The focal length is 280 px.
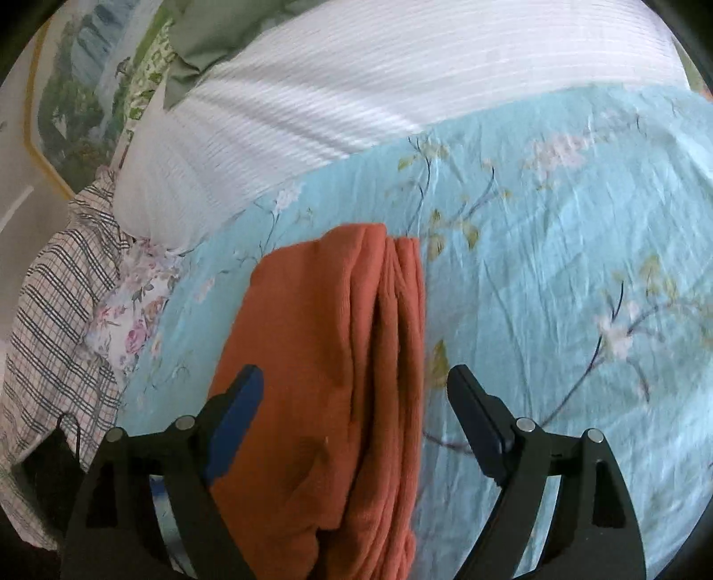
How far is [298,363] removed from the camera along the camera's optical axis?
0.188m

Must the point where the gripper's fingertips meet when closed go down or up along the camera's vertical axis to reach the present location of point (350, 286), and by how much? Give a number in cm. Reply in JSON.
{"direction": "up", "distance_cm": 4.2}

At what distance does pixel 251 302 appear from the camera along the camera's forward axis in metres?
0.283

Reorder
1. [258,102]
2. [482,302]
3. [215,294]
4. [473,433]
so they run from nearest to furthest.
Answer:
1. [473,433]
2. [482,302]
3. [258,102]
4. [215,294]

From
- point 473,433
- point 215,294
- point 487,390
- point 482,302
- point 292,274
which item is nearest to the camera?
point 473,433

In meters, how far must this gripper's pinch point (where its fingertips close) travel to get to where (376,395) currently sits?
0.026

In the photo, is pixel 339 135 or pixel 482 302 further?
pixel 339 135

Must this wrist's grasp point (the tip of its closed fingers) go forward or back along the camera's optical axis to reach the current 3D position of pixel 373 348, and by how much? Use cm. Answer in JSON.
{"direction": "forward", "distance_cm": 3.1}

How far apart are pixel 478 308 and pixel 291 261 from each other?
0.193 metres

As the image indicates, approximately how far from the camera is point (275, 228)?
16.48 inches

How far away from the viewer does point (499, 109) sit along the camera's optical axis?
0.251 m

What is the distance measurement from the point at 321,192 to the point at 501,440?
388 millimetres

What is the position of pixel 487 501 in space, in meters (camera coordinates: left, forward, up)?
(-0.065, 0.094, -0.101)

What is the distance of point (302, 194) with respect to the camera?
0.416 meters

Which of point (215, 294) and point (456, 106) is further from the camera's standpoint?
point (215, 294)

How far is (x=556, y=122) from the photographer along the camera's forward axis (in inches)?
7.28

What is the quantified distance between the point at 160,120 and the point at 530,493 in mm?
645

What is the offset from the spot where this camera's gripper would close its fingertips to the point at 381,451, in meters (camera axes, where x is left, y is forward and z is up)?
(-0.013, -0.006, -0.043)

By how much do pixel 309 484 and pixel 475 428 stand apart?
0.296 feet

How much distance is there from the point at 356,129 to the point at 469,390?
387mm

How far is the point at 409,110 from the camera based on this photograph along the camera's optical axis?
0.316 metres

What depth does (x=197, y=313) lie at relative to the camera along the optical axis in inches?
18.33

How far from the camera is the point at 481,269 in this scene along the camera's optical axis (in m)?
0.176

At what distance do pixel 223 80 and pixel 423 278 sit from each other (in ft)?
1.416

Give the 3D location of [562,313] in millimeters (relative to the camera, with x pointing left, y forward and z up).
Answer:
(-122, 126, -11)

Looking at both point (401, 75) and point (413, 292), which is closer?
point (413, 292)

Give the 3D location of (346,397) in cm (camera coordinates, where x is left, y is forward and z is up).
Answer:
(0.4, 14.5, -5.7)
